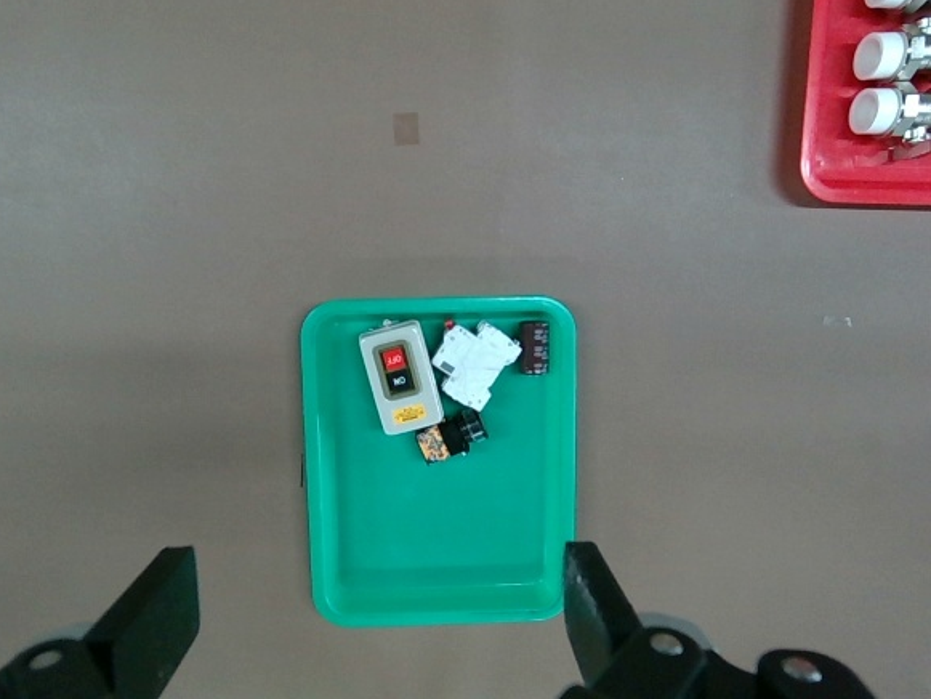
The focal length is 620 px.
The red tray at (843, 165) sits 60.7 cm from the camera.
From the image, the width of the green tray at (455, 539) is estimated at 26.6 cm.
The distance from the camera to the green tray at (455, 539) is 64.2 cm.
